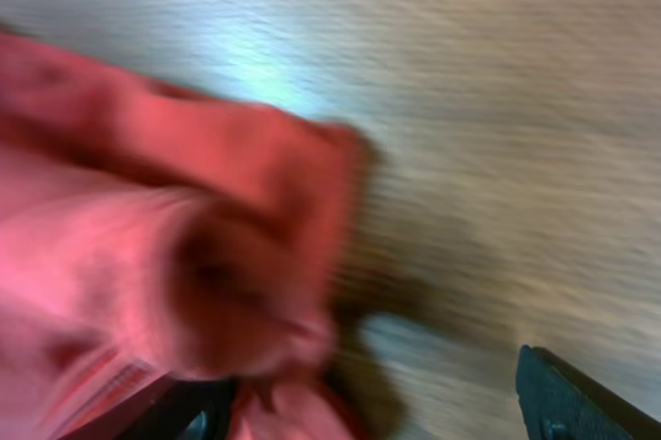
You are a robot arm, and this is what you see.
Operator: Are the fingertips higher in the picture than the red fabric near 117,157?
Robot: No.
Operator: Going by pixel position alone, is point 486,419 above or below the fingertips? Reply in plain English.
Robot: In the image, point 486,419 is below the fingertips.
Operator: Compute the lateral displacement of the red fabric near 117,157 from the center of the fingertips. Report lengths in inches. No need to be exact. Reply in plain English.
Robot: To be in line with the red fabric near 117,157, the fingertips should slide 3 inches to the left.
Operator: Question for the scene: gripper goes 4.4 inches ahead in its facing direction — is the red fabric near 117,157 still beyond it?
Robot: No
